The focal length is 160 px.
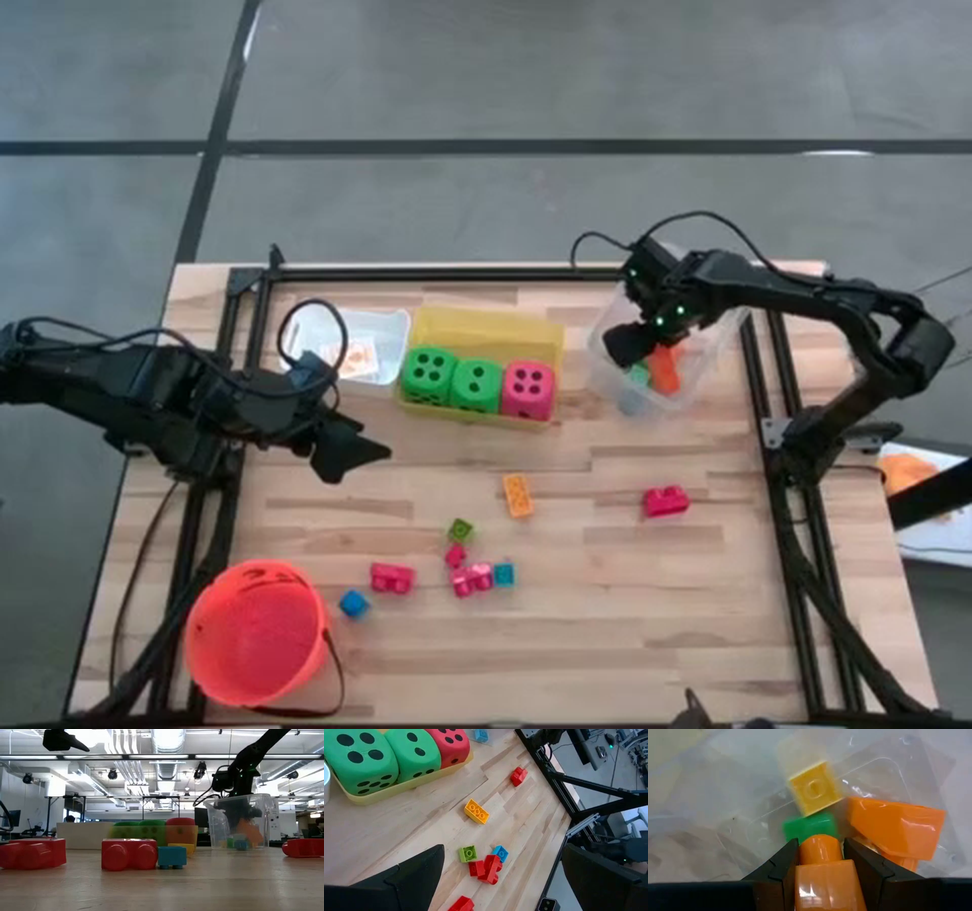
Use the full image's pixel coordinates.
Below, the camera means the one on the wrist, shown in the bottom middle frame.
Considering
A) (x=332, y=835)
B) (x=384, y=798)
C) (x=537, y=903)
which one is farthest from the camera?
(x=537, y=903)

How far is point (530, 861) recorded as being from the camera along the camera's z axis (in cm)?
49.4

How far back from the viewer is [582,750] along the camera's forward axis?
91.1 centimetres

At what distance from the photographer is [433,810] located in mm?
355

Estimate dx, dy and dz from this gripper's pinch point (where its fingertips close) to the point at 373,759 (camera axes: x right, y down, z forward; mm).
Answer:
(-173, -108, 122)

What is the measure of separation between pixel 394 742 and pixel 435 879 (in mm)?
255

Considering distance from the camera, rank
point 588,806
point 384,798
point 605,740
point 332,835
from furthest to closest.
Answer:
point 588,806, point 605,740, point 384,798, point 332,835

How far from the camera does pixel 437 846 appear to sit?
10.3cm

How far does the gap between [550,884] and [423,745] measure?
51.0 centimetres

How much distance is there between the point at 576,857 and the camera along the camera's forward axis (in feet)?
0.287

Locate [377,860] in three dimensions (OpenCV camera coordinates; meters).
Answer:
(-0.185, 0.066, 0.274)

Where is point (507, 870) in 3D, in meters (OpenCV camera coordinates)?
(0.053, 0.131, 0.435)

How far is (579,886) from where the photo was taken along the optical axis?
86mm

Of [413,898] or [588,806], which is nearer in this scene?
[413,898]

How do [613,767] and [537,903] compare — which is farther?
[613,767]

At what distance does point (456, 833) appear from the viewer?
37.3cm

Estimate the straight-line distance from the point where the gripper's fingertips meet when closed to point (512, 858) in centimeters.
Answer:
35.9

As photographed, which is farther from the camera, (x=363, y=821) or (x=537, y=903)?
(x=537, y=903)

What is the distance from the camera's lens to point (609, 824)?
1695mm

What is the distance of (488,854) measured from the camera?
1.351 feet

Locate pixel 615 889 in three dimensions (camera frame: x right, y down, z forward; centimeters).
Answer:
(5.1, 2.7, 6.4)

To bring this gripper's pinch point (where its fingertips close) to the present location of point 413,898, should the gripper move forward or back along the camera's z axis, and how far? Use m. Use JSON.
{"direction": "back", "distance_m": 0.037}

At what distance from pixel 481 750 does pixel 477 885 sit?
1.247ft

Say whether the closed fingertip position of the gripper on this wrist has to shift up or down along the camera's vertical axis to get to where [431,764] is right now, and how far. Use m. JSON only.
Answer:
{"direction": "up", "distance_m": 0.120}

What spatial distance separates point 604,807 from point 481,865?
546mm

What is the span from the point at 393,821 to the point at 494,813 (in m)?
0.250

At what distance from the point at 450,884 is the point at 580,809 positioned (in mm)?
700
